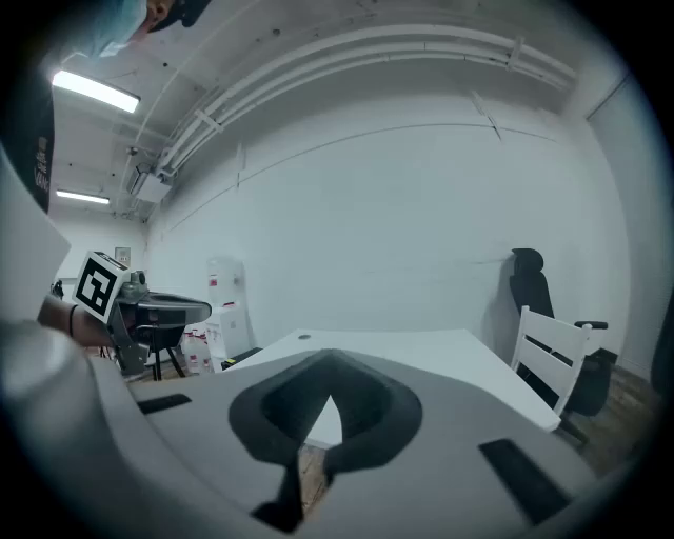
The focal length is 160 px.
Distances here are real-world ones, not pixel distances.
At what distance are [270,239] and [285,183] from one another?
1.610 feet

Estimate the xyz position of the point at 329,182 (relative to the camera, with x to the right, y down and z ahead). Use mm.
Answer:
(-51, -652, 1095)

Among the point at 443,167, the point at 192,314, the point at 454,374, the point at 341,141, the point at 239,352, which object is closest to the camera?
the point at 192,314

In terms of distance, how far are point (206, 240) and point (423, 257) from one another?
2.139 meters

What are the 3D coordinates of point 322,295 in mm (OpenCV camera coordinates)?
(-93, 176, 1102)

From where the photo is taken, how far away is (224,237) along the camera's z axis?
1.423 meters

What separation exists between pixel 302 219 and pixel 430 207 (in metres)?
0.891

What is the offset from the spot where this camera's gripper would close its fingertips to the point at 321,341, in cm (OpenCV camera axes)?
(-5.9, 27.8, 59.3)

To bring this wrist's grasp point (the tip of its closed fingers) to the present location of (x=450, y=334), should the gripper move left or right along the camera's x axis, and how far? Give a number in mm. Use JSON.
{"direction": "right", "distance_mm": 513}

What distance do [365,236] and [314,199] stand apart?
0.485 metres

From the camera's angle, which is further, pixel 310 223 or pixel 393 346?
pixel 310 223

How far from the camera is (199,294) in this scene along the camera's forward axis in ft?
5.182

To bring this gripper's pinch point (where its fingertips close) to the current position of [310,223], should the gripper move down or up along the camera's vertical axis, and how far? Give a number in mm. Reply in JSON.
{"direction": "up", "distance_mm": 396}

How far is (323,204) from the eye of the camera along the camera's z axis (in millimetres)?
1106

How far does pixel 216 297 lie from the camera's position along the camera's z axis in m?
1.143

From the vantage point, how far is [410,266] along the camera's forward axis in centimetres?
93.5

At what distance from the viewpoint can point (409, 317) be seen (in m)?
0.932

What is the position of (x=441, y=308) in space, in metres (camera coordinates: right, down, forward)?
(0.660, 0.242, 0.873)

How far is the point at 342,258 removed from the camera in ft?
3.482

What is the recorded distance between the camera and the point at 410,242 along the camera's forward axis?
0.935 m

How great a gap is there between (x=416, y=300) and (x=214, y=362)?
1.731 metres

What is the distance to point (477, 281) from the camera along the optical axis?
2.637 feet

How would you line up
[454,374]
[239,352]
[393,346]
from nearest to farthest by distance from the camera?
[454,374]
[393,346]
[239,352]

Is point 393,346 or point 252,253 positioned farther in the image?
point 252,253

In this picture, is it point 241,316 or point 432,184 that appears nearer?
point 432,184

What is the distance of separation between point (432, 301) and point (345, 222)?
76.0 centimetres

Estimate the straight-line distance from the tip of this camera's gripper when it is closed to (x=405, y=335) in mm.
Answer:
698
